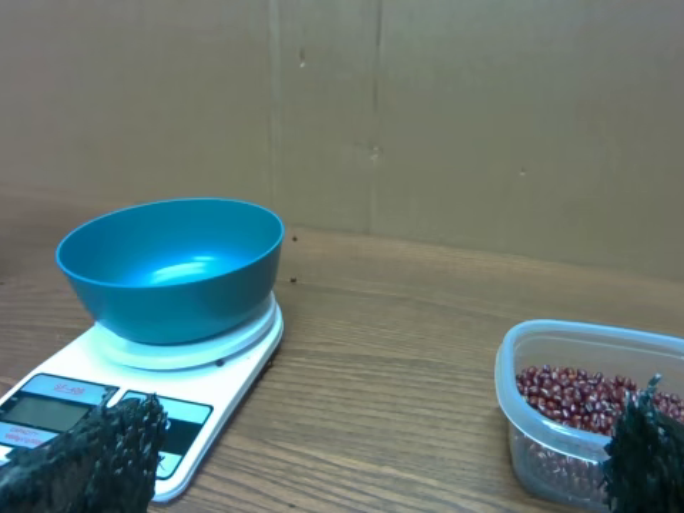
Let me know if the white scale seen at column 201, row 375 or the blue bowl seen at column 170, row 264 is nearer to the fingertips. The white scale
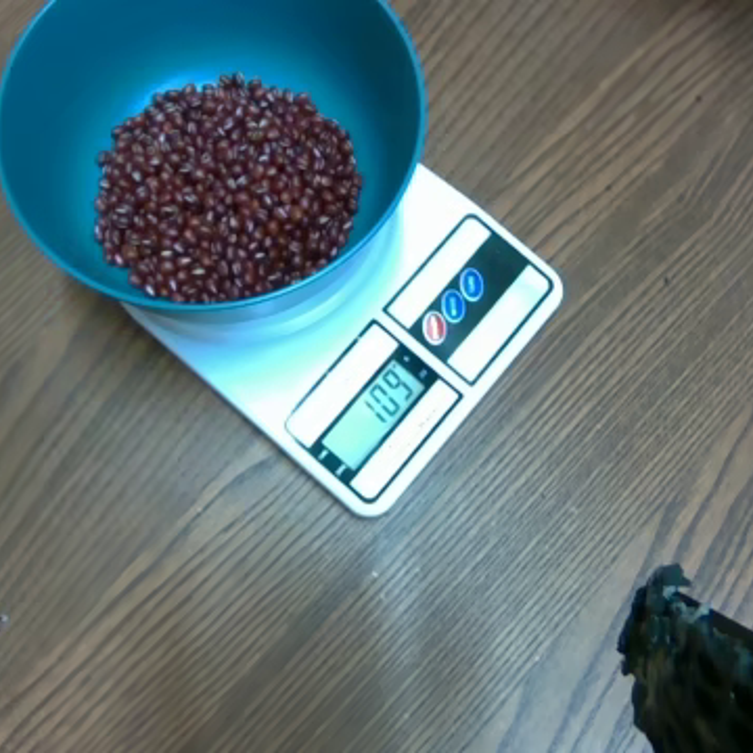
Let me know if the bowl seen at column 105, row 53 or the white scale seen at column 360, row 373 is nearer to the fingertips. The white scale
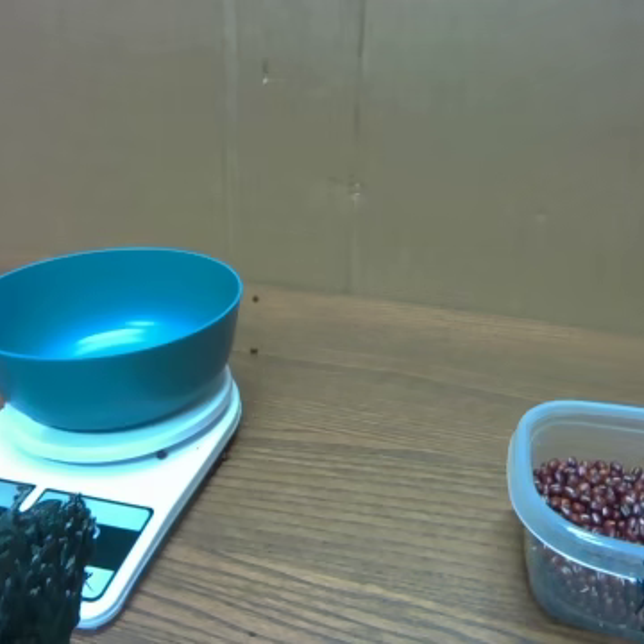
Let me know if the white scale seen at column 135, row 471 or the blue bowl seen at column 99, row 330 is nearer to the fingertips. The white scale
